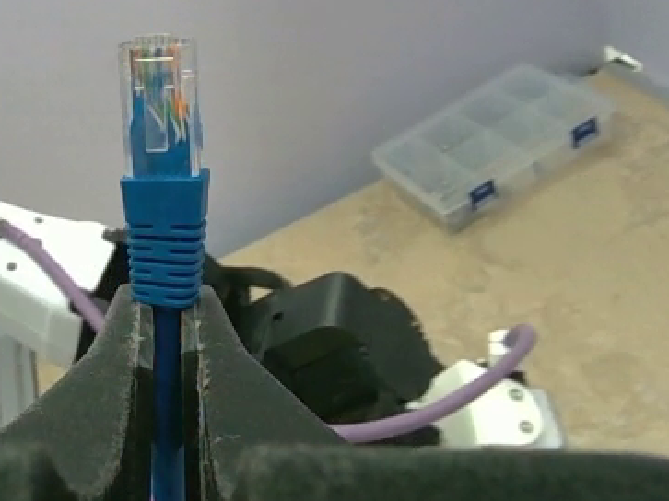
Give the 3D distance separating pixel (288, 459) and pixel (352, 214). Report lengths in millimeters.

844

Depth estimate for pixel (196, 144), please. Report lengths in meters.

0.124

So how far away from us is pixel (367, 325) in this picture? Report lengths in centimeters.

37.9

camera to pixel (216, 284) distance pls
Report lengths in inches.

16.4

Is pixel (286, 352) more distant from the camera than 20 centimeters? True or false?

true

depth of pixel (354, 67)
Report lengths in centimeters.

87.1

